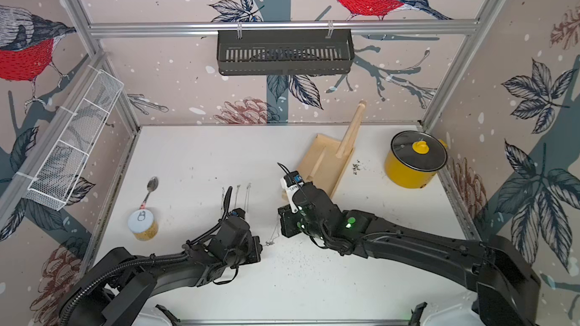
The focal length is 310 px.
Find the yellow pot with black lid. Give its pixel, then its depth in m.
(414, 157), 0.969 m
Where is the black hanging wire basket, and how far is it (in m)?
(263, 52), 1.076 m
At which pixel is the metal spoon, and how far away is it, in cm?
(152, 183), 103.7 cm
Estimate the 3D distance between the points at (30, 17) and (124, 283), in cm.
69.3
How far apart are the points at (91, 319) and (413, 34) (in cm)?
109.7
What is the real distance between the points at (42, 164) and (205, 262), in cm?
43.1
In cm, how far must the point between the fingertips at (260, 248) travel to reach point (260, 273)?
7.0
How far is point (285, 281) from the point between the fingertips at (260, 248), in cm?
11.5
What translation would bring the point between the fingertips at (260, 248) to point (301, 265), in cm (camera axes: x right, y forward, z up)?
11.7, -2.2, -4.4
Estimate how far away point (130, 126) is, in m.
1.241
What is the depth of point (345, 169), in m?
1.071
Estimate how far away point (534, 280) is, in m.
0.459
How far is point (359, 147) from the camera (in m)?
1.160
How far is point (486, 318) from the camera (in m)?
0.451
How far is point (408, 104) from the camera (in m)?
1.203
